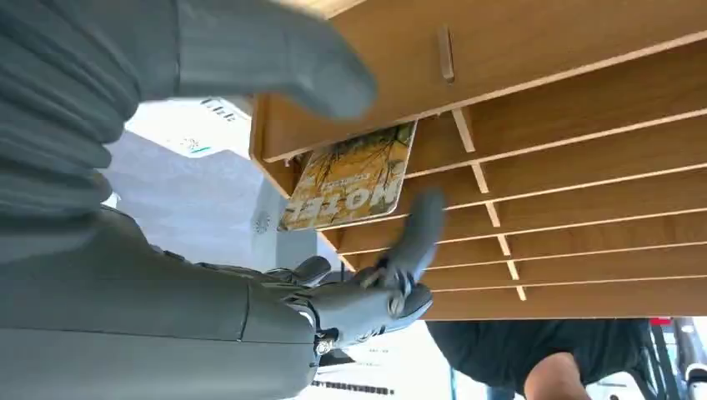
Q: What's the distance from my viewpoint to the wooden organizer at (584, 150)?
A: 15.3cm.
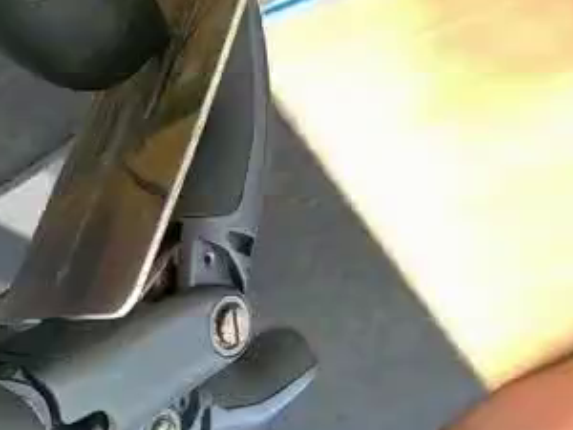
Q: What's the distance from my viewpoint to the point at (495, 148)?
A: 37.2cm.
